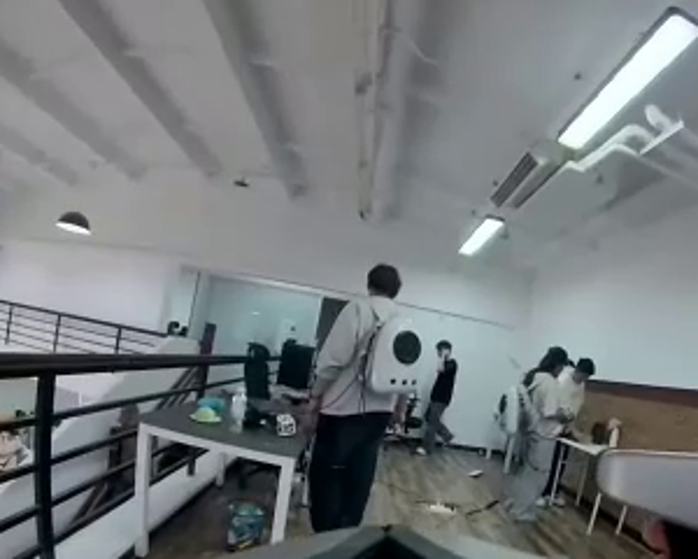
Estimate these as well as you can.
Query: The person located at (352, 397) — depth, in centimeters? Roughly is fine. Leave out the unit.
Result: 179
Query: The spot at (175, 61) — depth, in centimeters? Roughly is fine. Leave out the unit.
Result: 316
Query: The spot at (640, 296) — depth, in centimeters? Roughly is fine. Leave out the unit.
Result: 278
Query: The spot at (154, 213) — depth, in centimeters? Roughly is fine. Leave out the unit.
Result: 552
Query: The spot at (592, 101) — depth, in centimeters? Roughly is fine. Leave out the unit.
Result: 170
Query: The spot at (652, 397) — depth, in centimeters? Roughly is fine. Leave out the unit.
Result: 234
